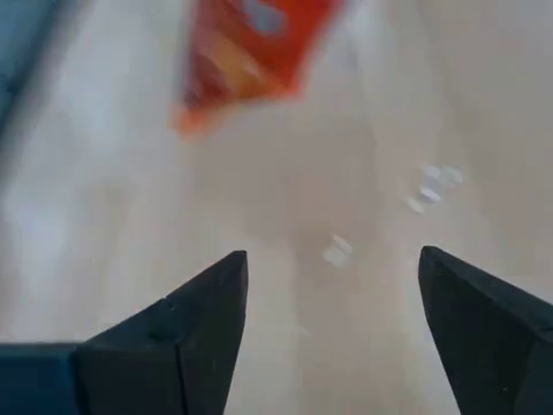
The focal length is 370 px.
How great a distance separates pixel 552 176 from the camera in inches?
6.95

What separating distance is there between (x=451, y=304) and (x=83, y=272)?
0.172 meters

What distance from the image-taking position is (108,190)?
0.694ft

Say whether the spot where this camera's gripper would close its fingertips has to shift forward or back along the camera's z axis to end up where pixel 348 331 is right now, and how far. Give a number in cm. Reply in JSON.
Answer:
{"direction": "forward", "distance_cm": 4.9}

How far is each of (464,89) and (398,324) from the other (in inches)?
5.57

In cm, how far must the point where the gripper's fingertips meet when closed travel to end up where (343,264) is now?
6.5

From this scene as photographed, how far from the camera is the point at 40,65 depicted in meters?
0.275

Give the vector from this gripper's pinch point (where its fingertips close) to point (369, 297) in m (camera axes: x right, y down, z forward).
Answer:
(0.025, 0.021, 0.054)

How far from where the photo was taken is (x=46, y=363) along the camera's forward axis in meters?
0.037

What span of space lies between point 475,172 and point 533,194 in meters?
0.028

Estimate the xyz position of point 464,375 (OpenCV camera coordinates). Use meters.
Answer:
(0.042, 0.037, 0.081)

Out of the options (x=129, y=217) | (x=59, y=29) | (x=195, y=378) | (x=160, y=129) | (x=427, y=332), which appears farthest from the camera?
(x=59, y=29)

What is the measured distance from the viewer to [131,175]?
0.704 feet

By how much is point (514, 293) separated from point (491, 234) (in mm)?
108

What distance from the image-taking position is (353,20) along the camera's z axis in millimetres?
251

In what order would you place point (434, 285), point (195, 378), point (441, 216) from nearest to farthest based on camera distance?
point (195, 378)
point (434, 285)
point (441, 216)

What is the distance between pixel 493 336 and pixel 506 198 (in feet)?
0.422

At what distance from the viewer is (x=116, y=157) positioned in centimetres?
22.3

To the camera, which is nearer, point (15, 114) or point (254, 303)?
point (254, 303)

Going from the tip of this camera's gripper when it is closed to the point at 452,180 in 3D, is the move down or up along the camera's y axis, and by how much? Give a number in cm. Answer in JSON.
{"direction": "up", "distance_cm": 3.2}

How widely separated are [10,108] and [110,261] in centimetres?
14.8

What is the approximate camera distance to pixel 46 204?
21.3 centimetres

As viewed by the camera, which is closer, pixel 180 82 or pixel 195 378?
pixel 195 378

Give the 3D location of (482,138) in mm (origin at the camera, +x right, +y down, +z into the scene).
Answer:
(109, -36, 193)

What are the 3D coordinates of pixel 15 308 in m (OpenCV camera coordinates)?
(-0.126, 0.049, 0.185)

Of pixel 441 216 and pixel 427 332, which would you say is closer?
pixel 427 332

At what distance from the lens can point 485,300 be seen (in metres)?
0.072
